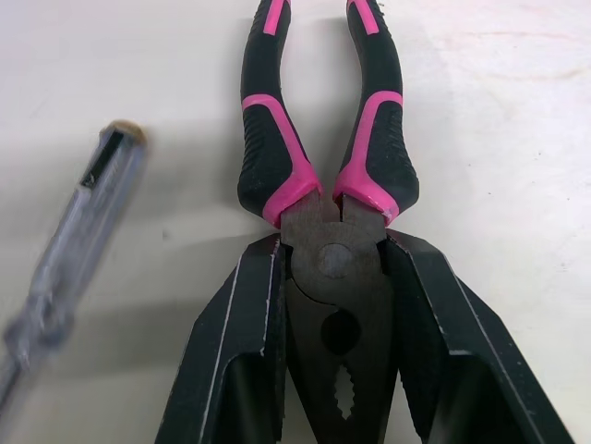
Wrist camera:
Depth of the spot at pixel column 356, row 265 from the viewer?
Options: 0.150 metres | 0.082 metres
0.082 metres
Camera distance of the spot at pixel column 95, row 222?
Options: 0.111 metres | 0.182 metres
0.111 metres
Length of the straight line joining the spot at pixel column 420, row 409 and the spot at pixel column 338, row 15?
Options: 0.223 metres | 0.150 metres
0.150 metres
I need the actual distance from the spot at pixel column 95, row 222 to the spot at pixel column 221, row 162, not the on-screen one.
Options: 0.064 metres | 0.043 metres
0.043 metres
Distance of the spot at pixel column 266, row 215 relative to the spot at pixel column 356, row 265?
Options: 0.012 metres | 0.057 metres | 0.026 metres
0.026 metres
